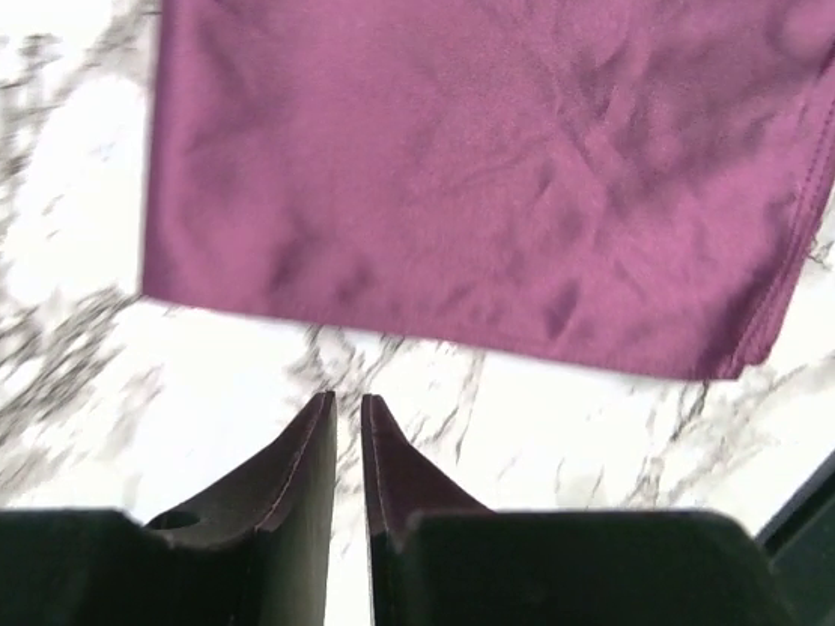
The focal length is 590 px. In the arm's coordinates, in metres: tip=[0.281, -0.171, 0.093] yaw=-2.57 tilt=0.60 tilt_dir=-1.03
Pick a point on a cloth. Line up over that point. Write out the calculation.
Cloth: pixel (570, 163)
Spot straight below the gripper: (348, 322)
Gap right in the image ≈ 0.081 m
Gap up in the image ≈ 0.060 m
Image right, in the arm's axes = (cos(yaw), sin(yaw)) = (cos(-2.57), sin(-2.57)) = (-0.841, -0.541)
Image up, in the arm's axes = (-sin(yaw), cos(yaw)) = (0.541, -0.841)
Move = gap right * image right + gap up * image up = 0.081 * (-0.841, -0.541) + 0.060 * (0.541, -0.841) = (-0.036, -0.094) m
New position = tip + move = (0.281, -0.171) + (-0.036, -0.094) = (0.245, -0.265) m
Distance to move = sqrt((-0.036)^2 + (-0.094)^2) = 0.101 m
Lined up before the move (within 0.02 m)? 0.101 >= 0.02, so no
